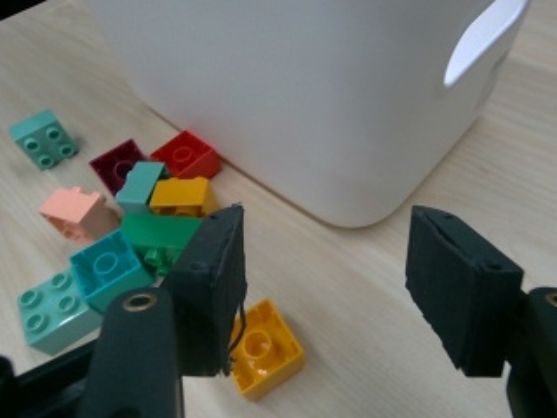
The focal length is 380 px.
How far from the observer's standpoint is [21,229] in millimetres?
259

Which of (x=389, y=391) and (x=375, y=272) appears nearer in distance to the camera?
(x=389, y=391)

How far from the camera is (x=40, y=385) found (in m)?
0.060

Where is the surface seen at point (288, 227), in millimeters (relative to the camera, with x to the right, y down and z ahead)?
(6, 11, 232)

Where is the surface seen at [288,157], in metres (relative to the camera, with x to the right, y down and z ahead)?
(0.005, -0.026, 0.195)

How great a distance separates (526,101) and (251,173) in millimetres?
212

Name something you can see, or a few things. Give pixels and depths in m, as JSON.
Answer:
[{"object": "orange brick", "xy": [268, 349], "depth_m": 0.166}]

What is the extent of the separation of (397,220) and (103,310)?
17.3 centimetres

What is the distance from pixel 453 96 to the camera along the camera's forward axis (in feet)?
0.583

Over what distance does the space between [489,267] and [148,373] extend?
0.060 m

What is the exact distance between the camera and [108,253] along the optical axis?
0.211 metres

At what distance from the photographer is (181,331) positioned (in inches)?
2.93

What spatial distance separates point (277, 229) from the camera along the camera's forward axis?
232mm

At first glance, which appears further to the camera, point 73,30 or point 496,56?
point 73,30

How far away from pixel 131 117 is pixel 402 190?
0.231m

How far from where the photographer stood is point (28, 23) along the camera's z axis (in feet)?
1.490

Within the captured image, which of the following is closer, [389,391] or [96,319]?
[389,391]

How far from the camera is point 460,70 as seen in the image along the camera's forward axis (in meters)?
0.164
